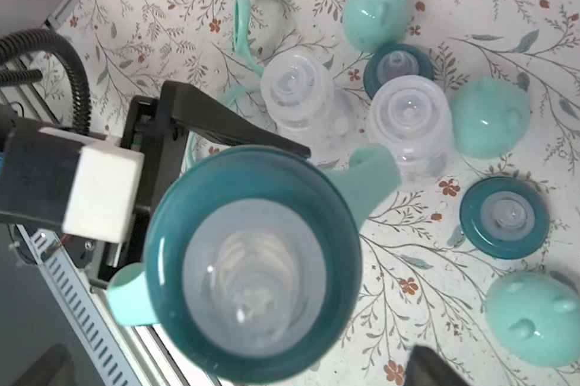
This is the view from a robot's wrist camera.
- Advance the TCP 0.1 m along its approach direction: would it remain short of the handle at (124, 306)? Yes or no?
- no
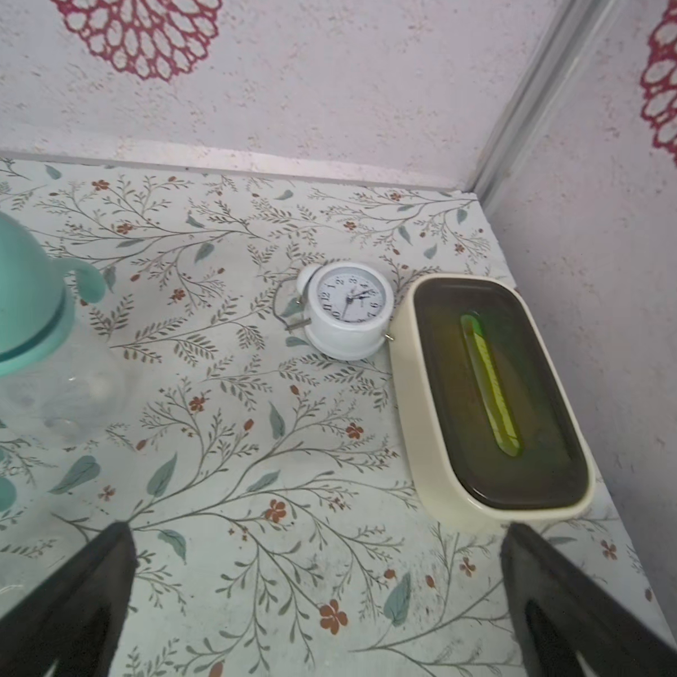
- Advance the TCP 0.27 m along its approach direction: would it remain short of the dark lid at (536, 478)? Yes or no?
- no
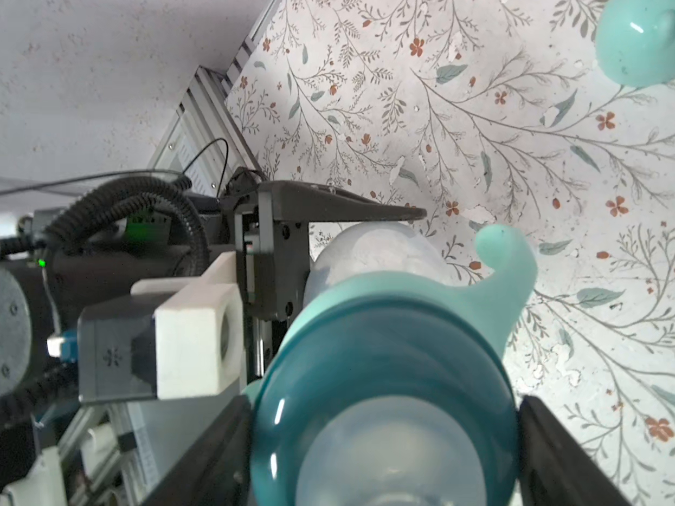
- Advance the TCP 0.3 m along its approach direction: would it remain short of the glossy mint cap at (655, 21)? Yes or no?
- no
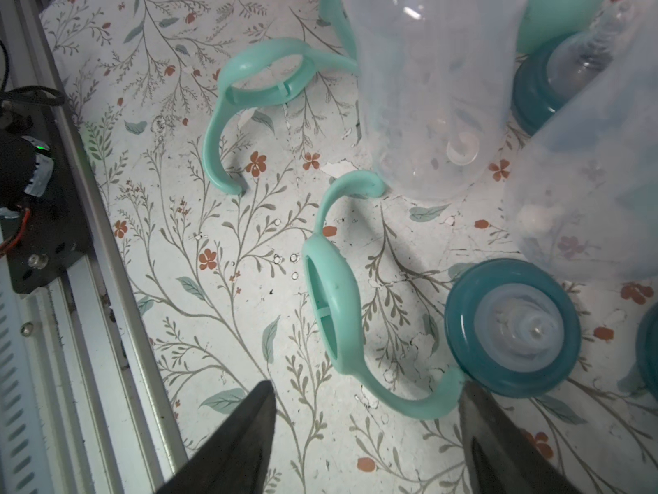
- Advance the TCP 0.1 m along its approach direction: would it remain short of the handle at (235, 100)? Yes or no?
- yes
